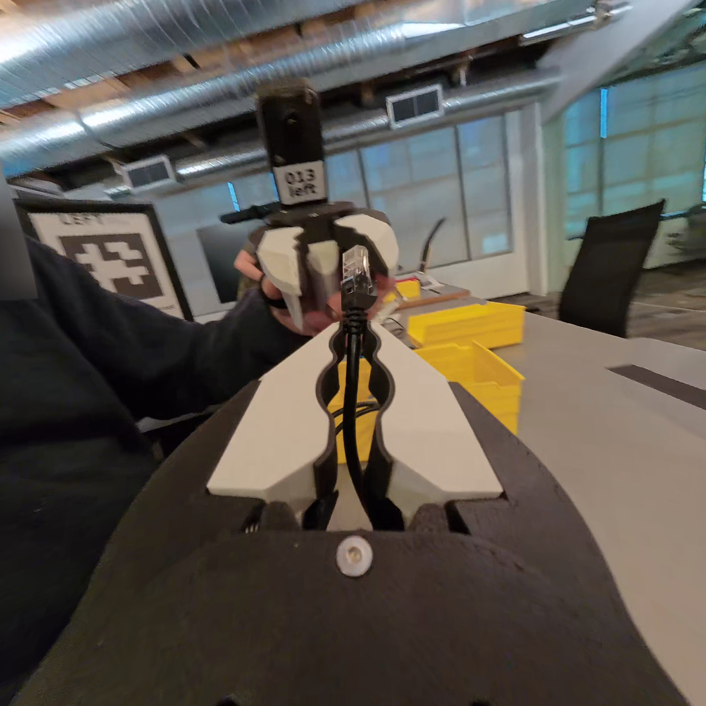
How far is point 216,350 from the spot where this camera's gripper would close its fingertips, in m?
0.30

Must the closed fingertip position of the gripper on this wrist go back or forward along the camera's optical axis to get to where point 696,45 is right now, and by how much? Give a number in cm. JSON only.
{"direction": "forward", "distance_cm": 333.2}

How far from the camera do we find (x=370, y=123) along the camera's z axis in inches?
154.06

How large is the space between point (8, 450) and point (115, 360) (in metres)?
0.15

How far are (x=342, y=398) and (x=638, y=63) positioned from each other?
5.81 meters

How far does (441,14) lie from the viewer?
8.211 feet

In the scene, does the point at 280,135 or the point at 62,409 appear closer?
the point at 280,135

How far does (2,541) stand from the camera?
0.673 feet

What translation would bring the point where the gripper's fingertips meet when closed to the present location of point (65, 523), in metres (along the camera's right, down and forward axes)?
(-0.233, 0.152, 0.086)

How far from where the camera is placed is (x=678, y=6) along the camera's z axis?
7.862 feet

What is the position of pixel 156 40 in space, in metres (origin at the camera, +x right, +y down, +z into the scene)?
(-1.433, -2.284, 2.163)

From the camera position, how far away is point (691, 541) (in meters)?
0.25

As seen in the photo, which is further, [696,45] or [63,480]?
[696,45]

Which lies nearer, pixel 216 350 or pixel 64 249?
pixel 216 350

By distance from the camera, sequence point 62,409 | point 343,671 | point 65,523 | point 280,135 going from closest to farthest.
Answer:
point 343,671 → point 280,135 → point 65,523 → point 62,409

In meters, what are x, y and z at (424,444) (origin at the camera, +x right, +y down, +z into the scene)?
(0.018, 0.023, 0.074)

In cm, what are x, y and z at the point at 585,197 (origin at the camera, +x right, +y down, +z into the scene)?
(364.3, -243.7, 464.7)

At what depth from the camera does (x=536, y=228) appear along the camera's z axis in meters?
4.59

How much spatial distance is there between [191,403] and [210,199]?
5.55 meters

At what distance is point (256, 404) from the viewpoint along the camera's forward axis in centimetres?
8.6

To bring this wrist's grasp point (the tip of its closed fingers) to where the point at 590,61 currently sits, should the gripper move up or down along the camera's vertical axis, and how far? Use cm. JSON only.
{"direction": "up", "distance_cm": 318.3}

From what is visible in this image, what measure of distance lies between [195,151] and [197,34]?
8.386 ft

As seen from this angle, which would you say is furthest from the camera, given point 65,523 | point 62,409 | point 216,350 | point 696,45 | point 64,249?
point 696,45

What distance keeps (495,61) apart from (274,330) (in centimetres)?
566.9

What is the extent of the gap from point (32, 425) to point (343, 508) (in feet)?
1.02

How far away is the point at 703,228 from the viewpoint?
397.3 centimetres

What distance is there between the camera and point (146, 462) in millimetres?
354
